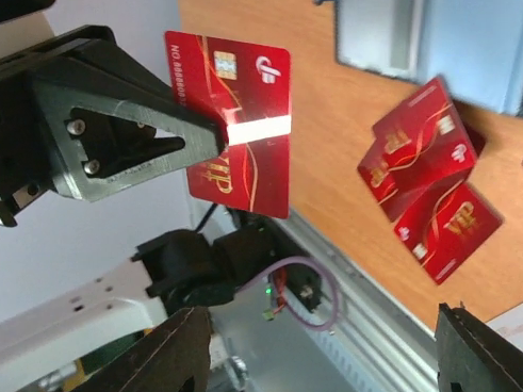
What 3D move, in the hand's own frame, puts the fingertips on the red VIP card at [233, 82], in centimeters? left 3.6 cm, up 3.4 cm, forward 9.8 cm
